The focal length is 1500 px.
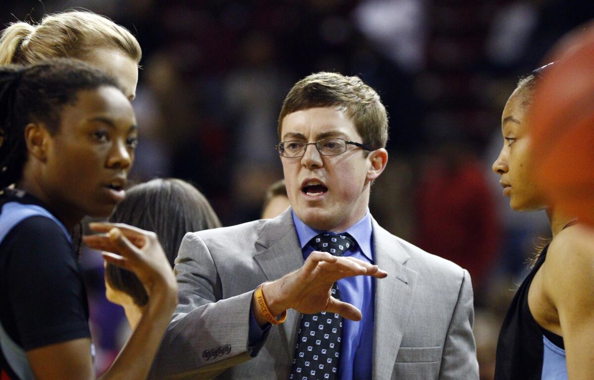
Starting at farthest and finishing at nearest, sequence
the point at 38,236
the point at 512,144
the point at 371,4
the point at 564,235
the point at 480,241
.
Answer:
the point at 371,4, the point at 480,241, the point at 512,144, the point at 564,235, the point at 38,236

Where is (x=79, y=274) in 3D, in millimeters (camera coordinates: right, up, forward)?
(-528, -205, 3646)

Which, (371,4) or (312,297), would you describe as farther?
(371,4)

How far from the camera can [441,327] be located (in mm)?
6004

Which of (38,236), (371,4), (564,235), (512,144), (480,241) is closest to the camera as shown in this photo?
(38,236)

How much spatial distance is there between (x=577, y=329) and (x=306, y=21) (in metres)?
12.4

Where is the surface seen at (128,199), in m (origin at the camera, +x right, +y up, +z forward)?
(-0.76, -0.04, 6.82)

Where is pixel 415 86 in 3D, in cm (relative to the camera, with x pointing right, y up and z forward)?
(118, 103, 1505)

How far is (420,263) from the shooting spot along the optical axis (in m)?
6.37

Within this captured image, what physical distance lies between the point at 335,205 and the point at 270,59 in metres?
9.57

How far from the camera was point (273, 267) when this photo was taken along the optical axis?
237 inches

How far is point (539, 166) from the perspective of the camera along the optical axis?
8.43 ft

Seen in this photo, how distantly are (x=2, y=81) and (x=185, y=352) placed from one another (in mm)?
1619

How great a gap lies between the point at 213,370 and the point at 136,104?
934 cm

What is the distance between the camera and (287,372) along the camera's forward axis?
5.61 metres

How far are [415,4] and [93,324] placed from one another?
6.62 meters

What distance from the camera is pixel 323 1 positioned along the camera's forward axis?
663 inches

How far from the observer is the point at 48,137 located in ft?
12.3

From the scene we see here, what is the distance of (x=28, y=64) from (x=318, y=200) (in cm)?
132

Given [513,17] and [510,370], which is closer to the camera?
[510,370]

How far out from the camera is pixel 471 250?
1397 cm

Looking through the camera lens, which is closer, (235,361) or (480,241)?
(235,361)

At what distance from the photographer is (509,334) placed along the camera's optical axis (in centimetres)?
525
